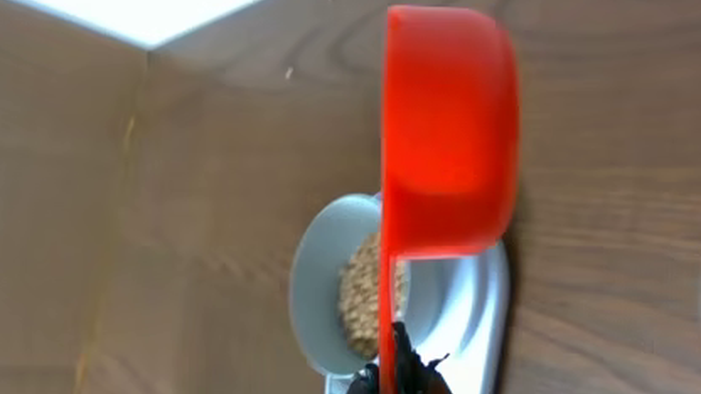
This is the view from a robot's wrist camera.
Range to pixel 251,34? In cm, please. ~72.5 centimetres
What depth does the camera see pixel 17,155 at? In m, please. ~0.930 metres
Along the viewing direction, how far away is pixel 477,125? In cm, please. ~9.2 centimetres
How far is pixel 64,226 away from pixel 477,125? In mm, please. ~1025 millimetres
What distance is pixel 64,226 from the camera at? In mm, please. ~975 millimetres
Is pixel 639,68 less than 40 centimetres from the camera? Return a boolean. true
